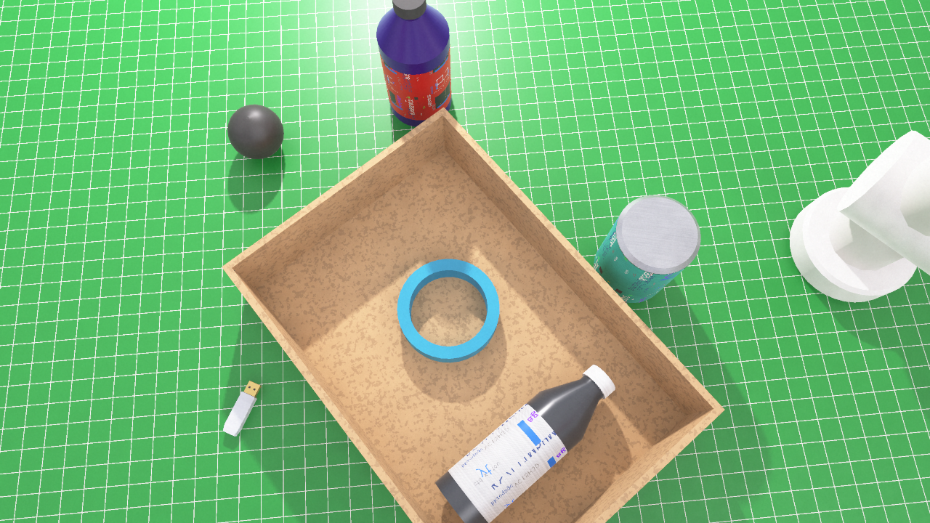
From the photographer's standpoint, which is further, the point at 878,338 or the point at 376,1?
the point at 376,1

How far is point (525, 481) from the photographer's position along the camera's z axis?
1.815ft

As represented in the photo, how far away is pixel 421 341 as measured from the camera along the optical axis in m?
0.613

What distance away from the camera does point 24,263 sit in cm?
66.4

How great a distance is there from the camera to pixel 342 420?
0.544 meters

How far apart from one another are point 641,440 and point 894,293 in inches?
12.10

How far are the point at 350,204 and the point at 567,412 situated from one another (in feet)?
0.961

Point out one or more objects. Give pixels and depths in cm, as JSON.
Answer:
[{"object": "plug", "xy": [242, 409], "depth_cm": 61.2}, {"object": "bottle", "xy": [415, 60], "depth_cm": 60.1}]

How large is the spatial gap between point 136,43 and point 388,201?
359 millimetres

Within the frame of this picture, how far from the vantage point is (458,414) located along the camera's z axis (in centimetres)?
61.6

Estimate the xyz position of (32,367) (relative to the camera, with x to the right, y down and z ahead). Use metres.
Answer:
(-0.425, 0.104, 0.632)

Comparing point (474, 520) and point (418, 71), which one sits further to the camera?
point (418, 71)

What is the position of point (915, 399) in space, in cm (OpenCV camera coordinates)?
(43.8, 13.4, 62.5)

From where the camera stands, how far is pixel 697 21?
2.486ft

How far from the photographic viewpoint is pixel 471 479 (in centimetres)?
54.6

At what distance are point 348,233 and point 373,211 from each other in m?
0.036

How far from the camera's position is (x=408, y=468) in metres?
0.601

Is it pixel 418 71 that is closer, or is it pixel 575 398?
pixel 575 398
